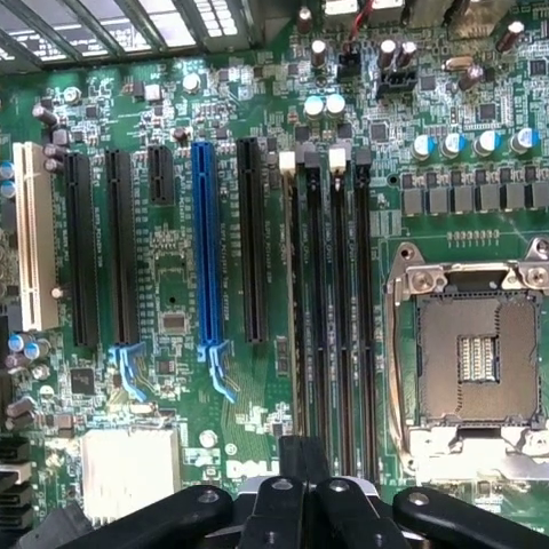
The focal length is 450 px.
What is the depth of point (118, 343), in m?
0.207
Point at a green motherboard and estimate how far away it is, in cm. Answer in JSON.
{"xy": [175, 285], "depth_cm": 21.2}
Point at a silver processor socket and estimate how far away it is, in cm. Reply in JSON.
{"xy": [478, 355], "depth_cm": 19.6}
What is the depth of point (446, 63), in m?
0.193
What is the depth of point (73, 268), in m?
0.207
